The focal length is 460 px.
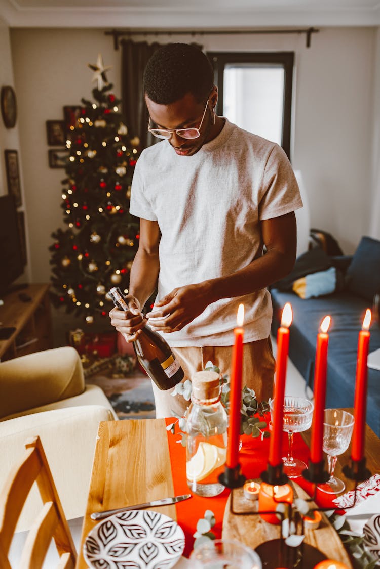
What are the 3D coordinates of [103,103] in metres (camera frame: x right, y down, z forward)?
(-0.70, -1.46, 3.75)

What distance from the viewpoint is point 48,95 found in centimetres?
405

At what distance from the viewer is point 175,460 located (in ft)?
3.41

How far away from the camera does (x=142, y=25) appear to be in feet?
12.7

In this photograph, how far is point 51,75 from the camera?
13.2ft

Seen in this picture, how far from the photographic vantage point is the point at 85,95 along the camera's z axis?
405 centimetres

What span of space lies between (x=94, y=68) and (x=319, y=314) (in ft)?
7.70

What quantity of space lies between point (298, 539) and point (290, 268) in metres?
0.78

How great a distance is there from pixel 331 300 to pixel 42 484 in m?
2.79

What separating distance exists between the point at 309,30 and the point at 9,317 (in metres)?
3.43

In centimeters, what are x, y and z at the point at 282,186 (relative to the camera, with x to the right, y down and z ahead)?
(25, -26, 126)

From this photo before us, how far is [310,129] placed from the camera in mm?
4305

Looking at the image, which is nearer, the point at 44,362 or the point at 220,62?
the point at 44,362

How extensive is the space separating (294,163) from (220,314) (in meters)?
3.37

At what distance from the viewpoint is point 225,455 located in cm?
90

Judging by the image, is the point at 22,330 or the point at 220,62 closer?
the point at 22,330

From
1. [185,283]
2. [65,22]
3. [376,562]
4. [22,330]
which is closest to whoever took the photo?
[376,562]

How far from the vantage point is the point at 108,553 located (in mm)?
761

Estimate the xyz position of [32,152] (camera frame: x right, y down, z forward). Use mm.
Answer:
(-1402, -1170, 4125)

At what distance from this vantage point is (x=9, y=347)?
2525 millimetres

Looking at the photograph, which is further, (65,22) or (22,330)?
(65,22)

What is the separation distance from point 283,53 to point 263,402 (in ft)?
12.2

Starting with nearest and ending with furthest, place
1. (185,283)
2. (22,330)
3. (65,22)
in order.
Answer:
(185,283)
(22,330)
(65,22)
